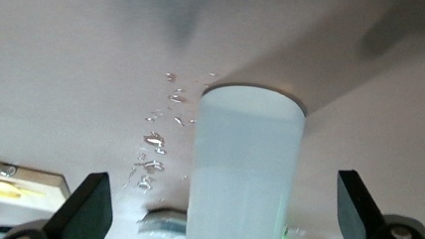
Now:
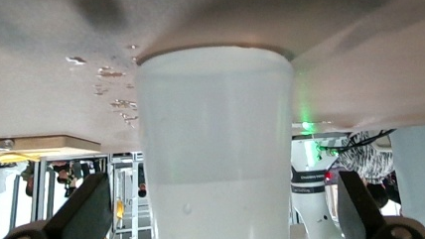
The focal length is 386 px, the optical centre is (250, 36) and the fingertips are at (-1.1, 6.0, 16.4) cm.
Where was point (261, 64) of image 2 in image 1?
[287, 115]
